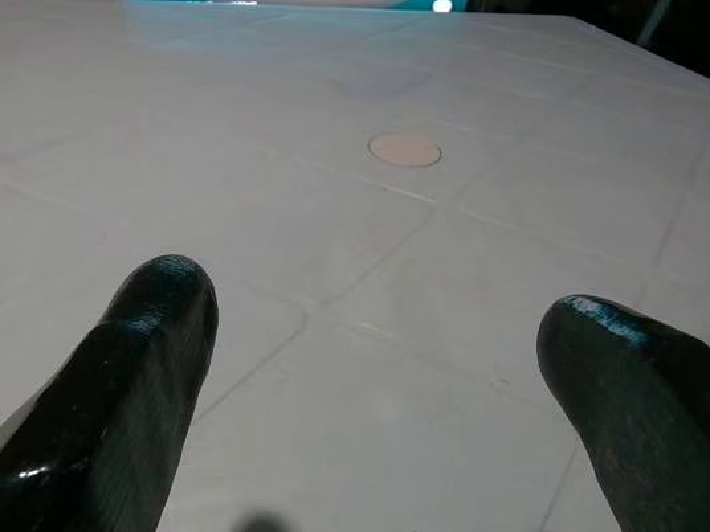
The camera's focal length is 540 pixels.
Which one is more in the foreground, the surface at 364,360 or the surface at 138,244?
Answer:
Comparing how far the surface at 364,360 and the surface at 138,244 are from the camera, the nearer is the surface at 364,360.
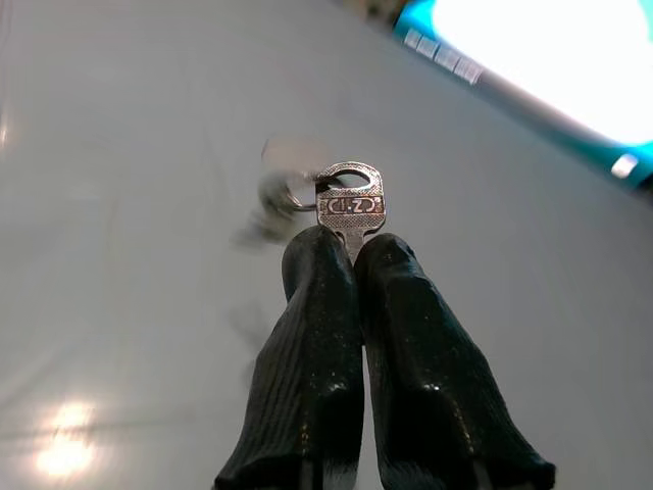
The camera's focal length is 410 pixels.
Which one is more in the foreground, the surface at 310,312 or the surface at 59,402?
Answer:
Comparing how far the surface at 310,312 and the surface at 59,402 are from the camera, the nearer is the surface at 310,312.
